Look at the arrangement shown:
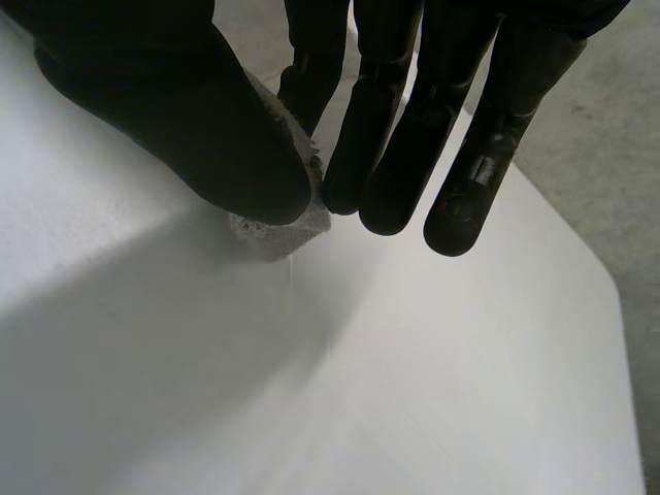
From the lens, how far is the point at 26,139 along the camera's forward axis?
0.173 m

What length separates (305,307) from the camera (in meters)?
0.216

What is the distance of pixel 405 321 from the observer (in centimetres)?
26.0

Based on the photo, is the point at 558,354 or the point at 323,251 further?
the point at 558,354

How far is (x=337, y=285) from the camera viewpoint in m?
0.241

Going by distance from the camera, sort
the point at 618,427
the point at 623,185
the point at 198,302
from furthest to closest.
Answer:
the point at 623,185 > the point at 618,427 > the point at 198,302

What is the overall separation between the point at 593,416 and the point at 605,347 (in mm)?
130

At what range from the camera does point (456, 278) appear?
1.070 feet

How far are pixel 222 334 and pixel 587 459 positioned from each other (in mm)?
296

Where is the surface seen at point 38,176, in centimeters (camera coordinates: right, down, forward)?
(-12.0, -2.8, 16.8)

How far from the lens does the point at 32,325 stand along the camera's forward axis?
138mm

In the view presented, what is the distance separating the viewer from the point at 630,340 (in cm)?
64.7

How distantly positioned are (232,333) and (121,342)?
0.046 m

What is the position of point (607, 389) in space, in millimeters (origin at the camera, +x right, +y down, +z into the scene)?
(271, 140, 386)

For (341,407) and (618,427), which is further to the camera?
(618,427)

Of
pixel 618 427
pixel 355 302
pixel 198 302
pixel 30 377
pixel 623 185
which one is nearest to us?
pixel 30 377

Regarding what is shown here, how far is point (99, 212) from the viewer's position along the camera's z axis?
0.576 ft

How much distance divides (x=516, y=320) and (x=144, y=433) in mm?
307

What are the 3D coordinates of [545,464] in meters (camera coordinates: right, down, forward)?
(0.145, 0.146, 0.267)

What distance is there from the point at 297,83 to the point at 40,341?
12.7cm

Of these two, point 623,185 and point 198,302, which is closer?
point 198,302

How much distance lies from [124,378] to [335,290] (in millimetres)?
122

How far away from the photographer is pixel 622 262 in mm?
606
